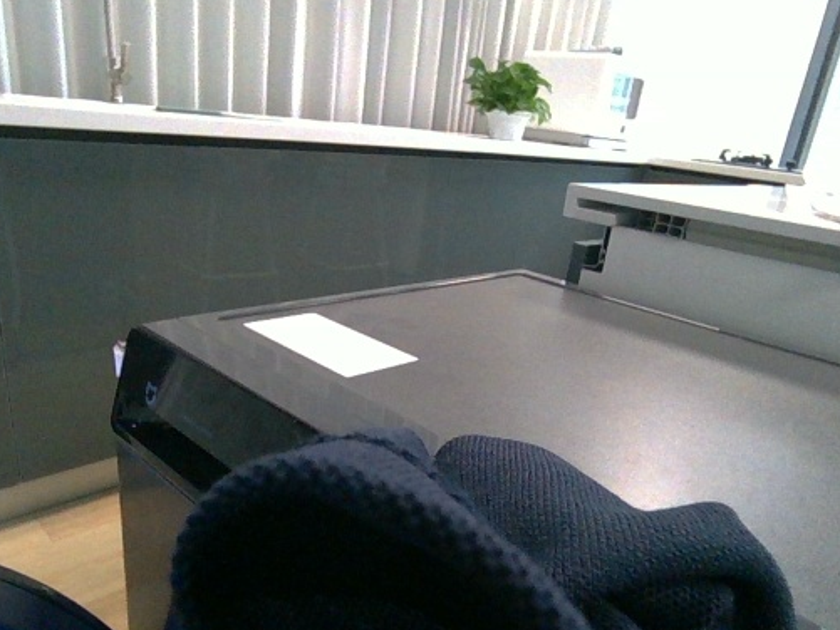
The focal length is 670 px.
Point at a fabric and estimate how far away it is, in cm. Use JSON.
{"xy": [369, 578], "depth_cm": 6.9}
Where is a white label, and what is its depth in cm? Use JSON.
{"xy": [314, 335], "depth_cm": 53.0}
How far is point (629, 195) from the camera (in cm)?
79.6
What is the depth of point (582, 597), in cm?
7.2
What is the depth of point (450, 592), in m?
0.068
